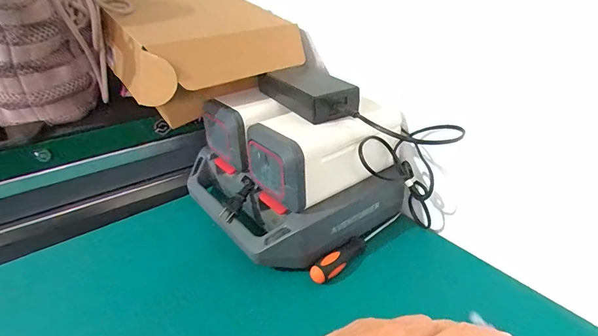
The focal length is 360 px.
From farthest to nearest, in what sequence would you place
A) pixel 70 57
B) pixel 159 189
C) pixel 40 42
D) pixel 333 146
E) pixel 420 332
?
pixel 159 189 → pixel 70 57 → pixel 40 42 → pixel 333 146 → pixel 420 332

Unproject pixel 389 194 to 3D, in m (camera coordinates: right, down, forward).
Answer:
(0.130, 0.038, 0.521)

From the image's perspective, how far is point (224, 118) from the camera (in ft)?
1.705

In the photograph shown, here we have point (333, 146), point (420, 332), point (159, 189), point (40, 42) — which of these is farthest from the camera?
point (159, 189)

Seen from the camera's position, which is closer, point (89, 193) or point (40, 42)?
point (40, 42)

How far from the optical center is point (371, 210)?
1.647 ft

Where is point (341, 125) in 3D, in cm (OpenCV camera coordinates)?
(5.3, -5.3, 45.9)

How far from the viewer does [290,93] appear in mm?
549

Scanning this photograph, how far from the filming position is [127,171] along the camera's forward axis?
644 millimetres

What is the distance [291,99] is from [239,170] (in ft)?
0.435

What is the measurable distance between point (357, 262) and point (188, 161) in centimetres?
39.5

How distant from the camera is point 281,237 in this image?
43.7 cm

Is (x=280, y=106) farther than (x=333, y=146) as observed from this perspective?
Yes

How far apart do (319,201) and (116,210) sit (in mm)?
408

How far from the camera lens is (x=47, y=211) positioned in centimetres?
58.6

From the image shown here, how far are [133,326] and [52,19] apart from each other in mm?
512

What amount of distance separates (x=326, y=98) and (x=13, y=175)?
1.596ft

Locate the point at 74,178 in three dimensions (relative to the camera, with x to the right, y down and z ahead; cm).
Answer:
(-36.7, 1.8, 59.5)

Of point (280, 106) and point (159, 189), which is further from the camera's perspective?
point (159, 189)

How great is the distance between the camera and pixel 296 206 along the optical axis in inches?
17.62

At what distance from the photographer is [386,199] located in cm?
51.9

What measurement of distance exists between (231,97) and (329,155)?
0.217 meters

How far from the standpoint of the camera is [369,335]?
0.228m
